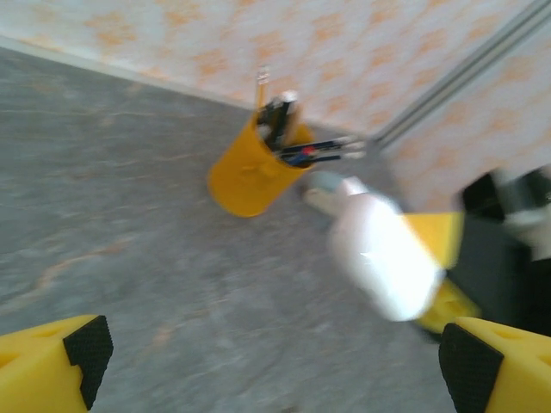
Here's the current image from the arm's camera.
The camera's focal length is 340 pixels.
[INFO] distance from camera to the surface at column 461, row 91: 70 centimeters.
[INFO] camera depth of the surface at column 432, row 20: 57 centimeters.
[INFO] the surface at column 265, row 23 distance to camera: 49 centimeters.
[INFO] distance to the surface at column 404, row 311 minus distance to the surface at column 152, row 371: -16 centimeters.
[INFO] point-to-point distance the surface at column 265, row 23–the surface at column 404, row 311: 47 centimeters.
